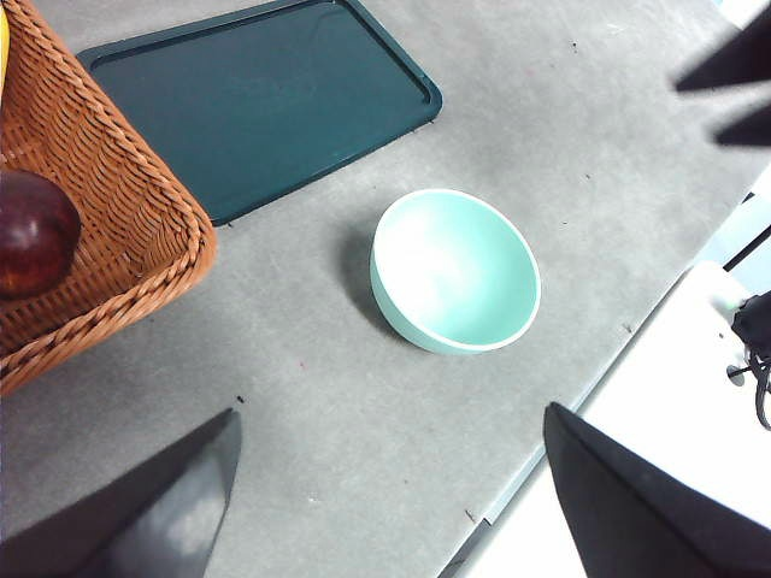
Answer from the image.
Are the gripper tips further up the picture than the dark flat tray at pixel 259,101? No.
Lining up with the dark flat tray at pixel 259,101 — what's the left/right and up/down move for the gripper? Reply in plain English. You'd go 10.7 cm to the left and 5.9 cm up.
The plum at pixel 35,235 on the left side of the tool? Yes
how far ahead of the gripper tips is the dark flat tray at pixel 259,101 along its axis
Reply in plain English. Roughly 35.0 cm.
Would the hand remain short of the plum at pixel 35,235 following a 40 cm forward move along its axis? No
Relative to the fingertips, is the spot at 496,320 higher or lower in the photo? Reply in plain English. In the photo, the spot at 496,320 appears higher than the fingertips.
